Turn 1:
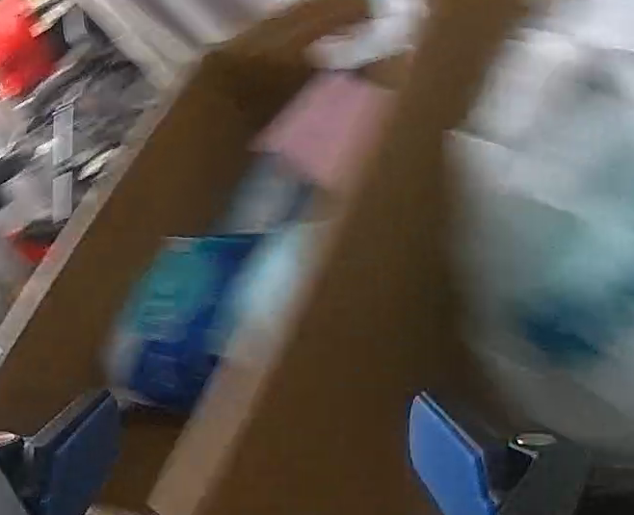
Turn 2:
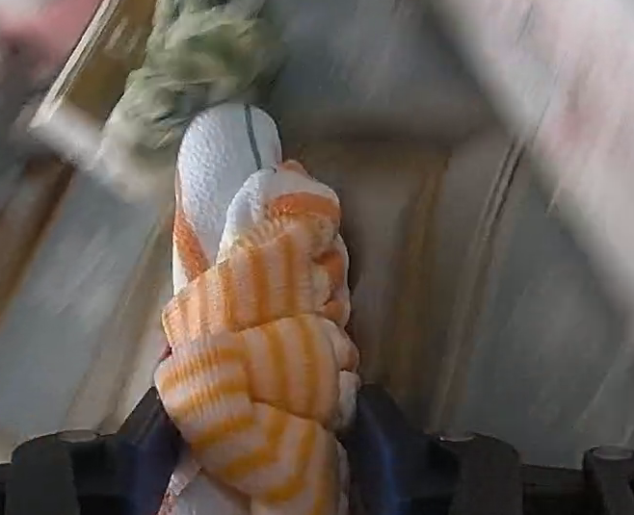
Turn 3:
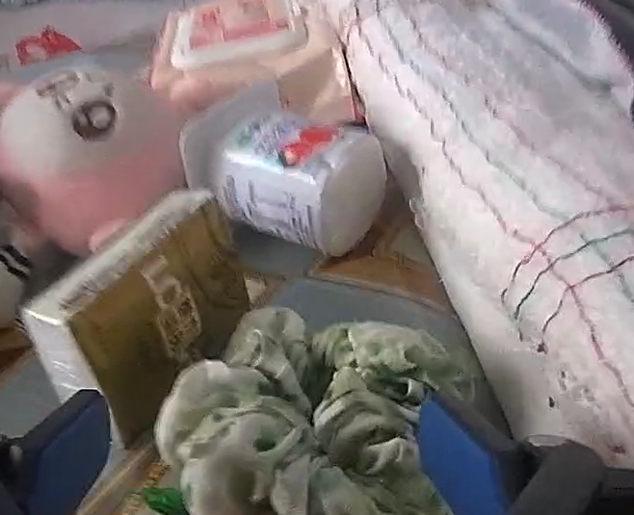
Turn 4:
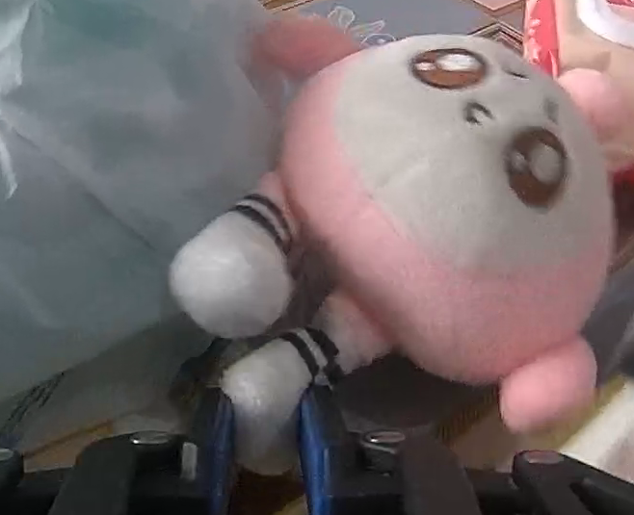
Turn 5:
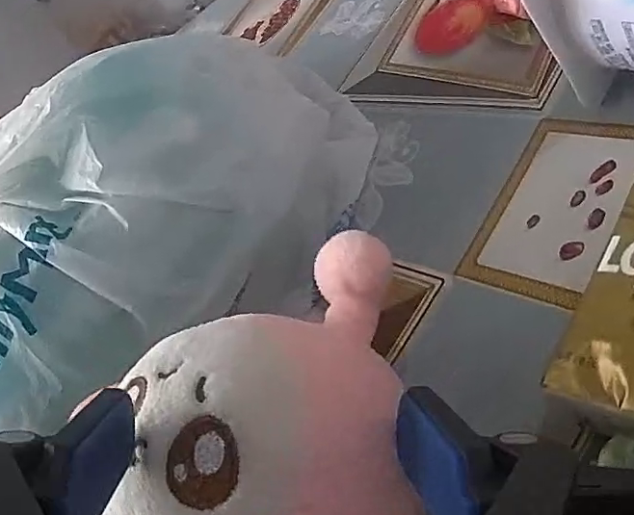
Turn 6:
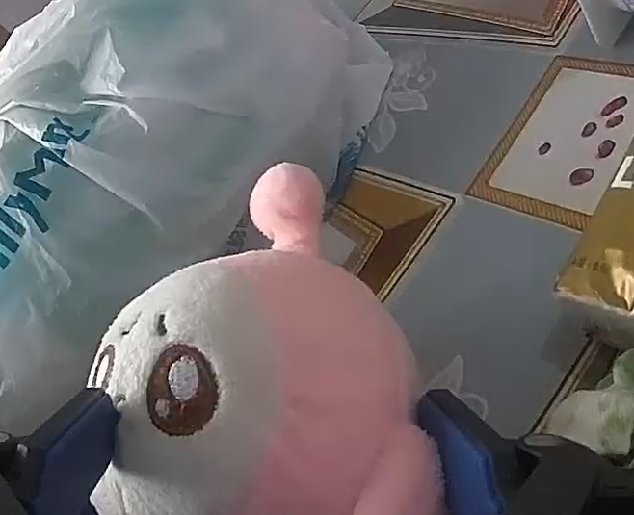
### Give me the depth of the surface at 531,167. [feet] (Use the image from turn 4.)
~0.5 feet

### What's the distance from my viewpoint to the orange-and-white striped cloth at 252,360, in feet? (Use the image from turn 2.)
~0.4 feet

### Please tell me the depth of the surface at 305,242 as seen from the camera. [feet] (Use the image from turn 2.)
~0.5 feet

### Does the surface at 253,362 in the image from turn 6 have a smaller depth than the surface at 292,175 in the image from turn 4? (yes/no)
yes

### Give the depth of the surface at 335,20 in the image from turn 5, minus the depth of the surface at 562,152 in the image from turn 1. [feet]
0.5 feet

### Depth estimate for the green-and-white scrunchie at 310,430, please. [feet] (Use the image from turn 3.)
~0.6 feet

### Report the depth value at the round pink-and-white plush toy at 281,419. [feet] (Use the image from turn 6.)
~0.4 feet

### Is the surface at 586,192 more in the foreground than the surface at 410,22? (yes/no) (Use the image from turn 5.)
yes

